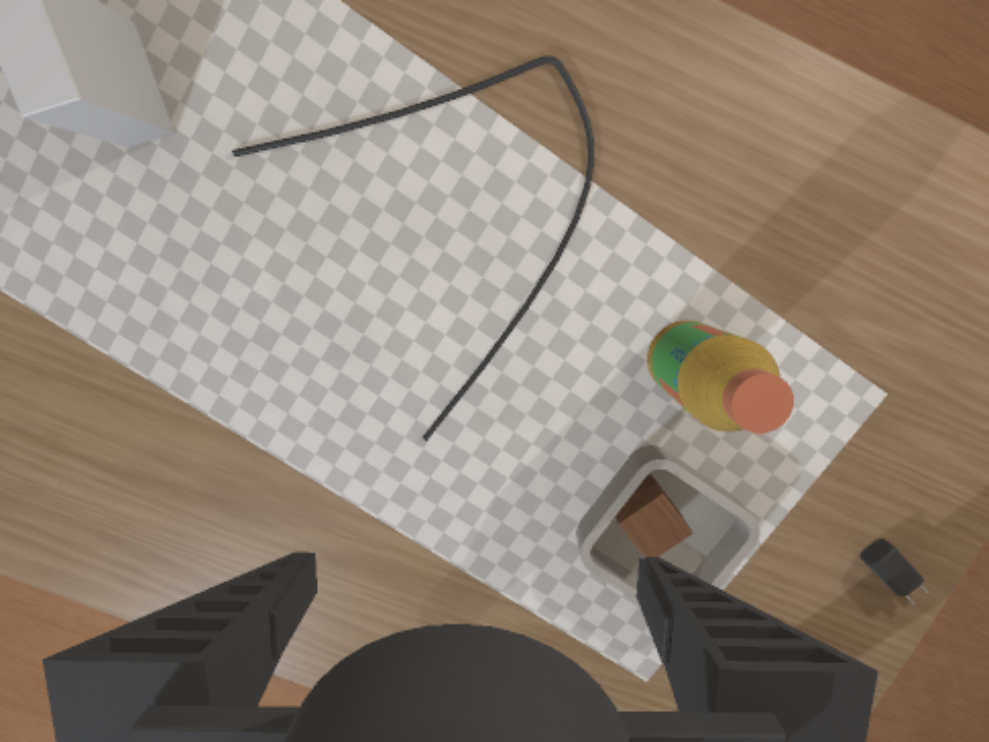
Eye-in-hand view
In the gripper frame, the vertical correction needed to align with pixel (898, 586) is 148 millimetres down.
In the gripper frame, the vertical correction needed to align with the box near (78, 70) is 182 millimetres up.
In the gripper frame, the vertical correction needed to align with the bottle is 27 millimetres up.
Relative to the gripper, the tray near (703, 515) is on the right.
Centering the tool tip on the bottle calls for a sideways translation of 118 millimetres right.
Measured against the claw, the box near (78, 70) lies left.
